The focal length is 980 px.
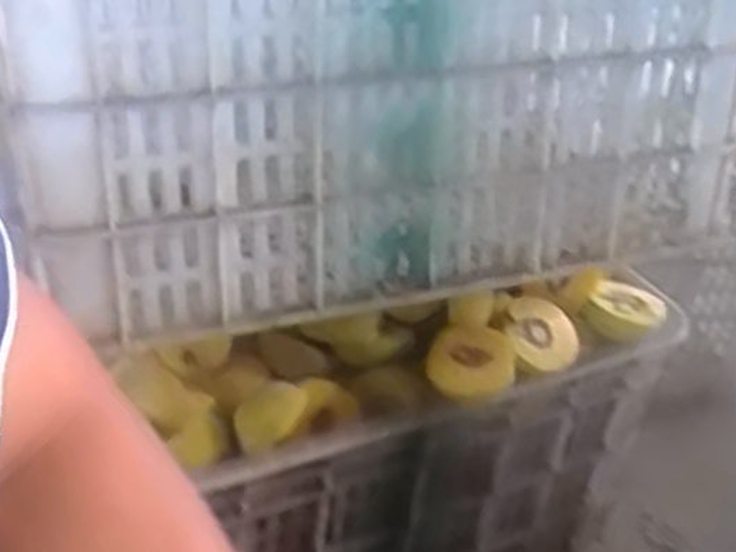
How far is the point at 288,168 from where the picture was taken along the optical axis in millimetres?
589

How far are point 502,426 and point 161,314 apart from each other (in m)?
0.292

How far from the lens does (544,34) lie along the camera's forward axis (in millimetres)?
602

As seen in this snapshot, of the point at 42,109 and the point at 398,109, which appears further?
the point at 398,109

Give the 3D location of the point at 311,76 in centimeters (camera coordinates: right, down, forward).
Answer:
(-3.2, -11.5, 56.7)

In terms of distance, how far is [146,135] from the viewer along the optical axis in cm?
54.7

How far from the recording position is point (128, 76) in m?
0.528

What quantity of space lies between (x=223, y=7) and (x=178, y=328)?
0.642 ft

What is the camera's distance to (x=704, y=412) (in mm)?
1100

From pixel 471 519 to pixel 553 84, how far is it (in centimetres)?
36.1

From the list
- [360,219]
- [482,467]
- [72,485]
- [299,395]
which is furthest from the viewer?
[482,467]

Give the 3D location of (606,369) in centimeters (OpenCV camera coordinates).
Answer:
(18.7, 7.3, 76.9)

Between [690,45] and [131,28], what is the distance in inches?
14.64

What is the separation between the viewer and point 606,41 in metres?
0.633

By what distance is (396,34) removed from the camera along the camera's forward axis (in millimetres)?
579

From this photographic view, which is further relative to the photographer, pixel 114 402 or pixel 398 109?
pixel 398 109

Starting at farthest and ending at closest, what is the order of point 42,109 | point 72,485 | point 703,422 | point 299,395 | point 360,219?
1. point 703,422
2. point 299,395
3. point 360,219
4. point 42,109
5. point 72,485

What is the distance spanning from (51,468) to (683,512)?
79.6cm

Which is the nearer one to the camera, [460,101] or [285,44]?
[285,44]

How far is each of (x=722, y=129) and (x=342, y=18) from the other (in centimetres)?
31.7

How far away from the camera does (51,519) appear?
352 mm

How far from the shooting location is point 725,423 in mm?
1092

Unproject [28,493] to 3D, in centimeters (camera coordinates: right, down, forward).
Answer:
(-12.1, 7.8, 35.2)
